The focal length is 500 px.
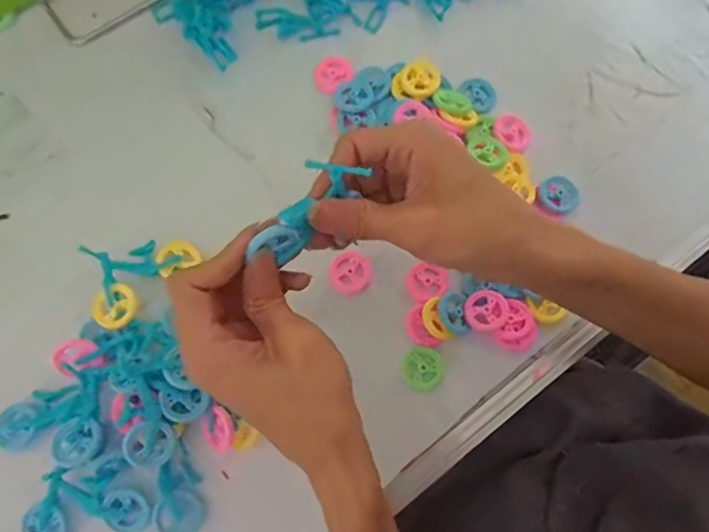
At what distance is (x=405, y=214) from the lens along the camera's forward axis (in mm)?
242

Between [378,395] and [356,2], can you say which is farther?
[356,2]

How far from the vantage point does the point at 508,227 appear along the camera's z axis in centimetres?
24.0

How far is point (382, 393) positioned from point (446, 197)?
0.16m

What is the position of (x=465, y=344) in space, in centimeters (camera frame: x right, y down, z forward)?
(7.6, 5.4, 34.2)

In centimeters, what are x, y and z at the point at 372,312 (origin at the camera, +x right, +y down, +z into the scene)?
(1.3, 3.4, 35.3)

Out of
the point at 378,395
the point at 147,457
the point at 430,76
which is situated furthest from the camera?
the point at 430,76

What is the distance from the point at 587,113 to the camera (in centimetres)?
40.4

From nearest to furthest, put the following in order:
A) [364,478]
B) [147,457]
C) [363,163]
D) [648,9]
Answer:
1. [364,478]
2. [363,163]
3. [147,457]
4. [648,9]

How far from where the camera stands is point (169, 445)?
0.31m

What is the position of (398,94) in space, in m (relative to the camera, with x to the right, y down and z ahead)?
(0.033, -0.129, 0.391)

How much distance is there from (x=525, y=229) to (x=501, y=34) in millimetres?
254

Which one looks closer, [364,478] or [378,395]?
[364,478]

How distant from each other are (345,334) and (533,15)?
0.998 feet

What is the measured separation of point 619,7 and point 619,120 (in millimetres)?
107

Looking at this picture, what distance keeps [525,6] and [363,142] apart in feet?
0.86

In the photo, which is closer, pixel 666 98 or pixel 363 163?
pixel 363 163

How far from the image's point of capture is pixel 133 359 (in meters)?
0.31

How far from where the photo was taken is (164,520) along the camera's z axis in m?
0.30

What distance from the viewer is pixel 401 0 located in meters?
0.42

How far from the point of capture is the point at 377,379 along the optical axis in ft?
1.13

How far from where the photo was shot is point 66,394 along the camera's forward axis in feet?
1.04

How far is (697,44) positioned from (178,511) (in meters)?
0.53
